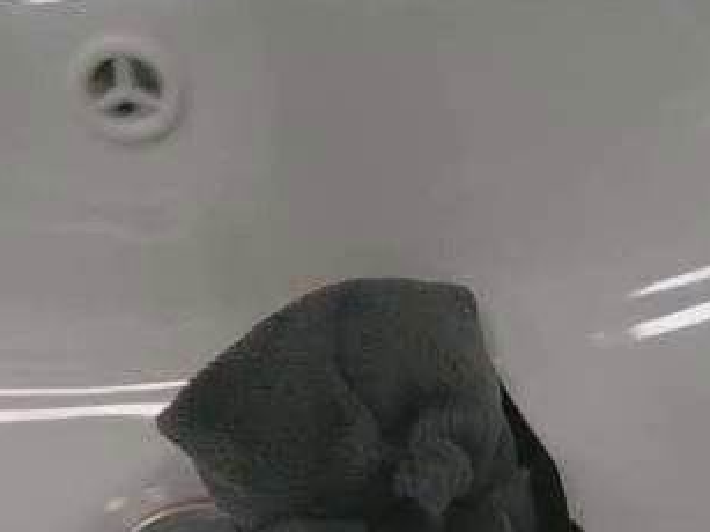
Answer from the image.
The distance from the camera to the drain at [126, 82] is 0.231 metres.
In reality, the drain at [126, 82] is 0.027 metres wide.
